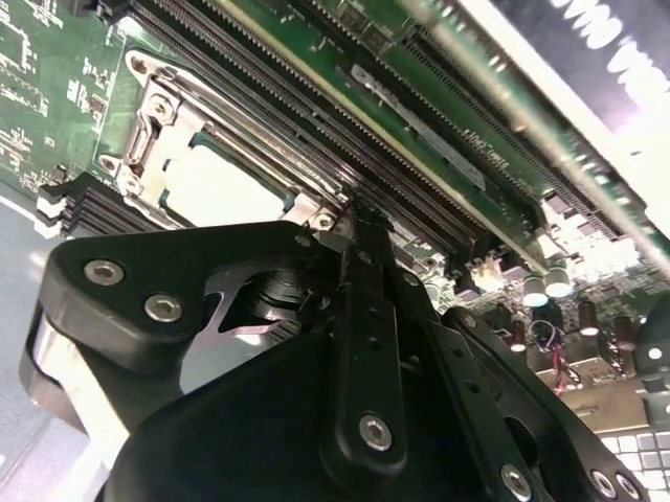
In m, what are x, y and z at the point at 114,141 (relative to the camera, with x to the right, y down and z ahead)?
(-0.087, -0.043, 0.164)

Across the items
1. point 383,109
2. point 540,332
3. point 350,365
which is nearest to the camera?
point 350,365

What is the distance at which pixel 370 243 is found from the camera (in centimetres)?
12.7

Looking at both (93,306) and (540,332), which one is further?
(540,332)

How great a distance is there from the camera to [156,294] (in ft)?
0.239

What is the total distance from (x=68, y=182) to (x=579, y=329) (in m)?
0.224

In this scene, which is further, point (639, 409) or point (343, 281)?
point (639, 409)

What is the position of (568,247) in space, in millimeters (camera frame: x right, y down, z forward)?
(82, -1, 143)

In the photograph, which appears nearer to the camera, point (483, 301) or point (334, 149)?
point (334, 149)

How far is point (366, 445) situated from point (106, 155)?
0.161 m

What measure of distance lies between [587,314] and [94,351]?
0.533 ft

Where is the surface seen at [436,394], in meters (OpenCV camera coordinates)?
(0.020, 0.029, 0.082)

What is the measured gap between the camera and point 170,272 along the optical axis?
7.9cm

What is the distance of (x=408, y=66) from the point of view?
0.113m

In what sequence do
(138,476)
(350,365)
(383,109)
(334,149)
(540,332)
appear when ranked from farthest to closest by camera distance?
(540,332) > (334,149) > (383,109) > (350,365) > (138,476)

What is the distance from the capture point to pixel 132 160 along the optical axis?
16.0cm

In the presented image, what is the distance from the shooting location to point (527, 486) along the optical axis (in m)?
0.063

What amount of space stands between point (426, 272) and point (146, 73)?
12.6 cm

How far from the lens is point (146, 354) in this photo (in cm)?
6.6

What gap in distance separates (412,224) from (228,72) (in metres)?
0.080

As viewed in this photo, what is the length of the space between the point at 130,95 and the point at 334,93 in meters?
0.094

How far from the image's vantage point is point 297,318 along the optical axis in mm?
112

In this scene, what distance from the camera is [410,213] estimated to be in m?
0.147
